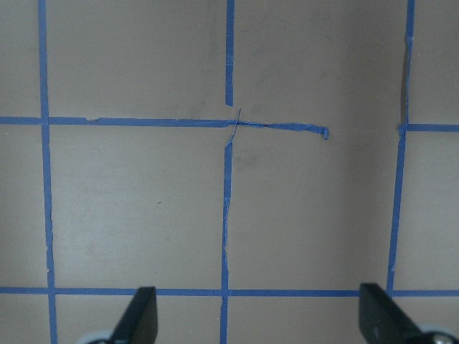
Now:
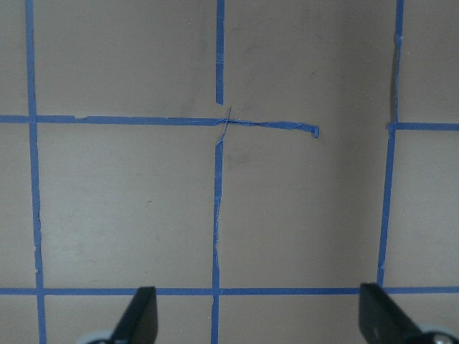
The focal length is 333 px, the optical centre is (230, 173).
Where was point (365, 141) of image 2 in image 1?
[375, 143]
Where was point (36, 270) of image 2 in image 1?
[48, 270]
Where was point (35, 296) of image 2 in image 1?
[46, 295]
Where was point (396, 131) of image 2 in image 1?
[407, 132]
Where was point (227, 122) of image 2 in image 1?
[237, 124]
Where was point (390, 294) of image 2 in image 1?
[398, 296]
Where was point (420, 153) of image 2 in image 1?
[431, 154]
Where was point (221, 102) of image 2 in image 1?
[230, 104]
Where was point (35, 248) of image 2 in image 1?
[47, 248]
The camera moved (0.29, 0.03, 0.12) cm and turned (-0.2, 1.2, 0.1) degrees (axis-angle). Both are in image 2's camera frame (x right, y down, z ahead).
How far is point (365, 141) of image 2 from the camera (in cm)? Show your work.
In image 1: (375, 143)
Lens distortion: small
With the camera's turn undone = (375, 143) rotated by (0.2, -1.2, -0.1) degrees = (367, 142)
Disparity in x = 367 − 365 = 2 px, too small to triangulate
Depth by eye ≈ 45.3 cm
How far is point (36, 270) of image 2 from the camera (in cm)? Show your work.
In image 1: (48, 270)
Lens distortion: small
With the camera's turn undone = (48, 270) rotated by (0.2, -1.2, -0.1) degrees = (39, 270)
Disparity in x = 39 − 36 = 3 px, too small to triangulate
Depth by eye ≈ 45.3 cm
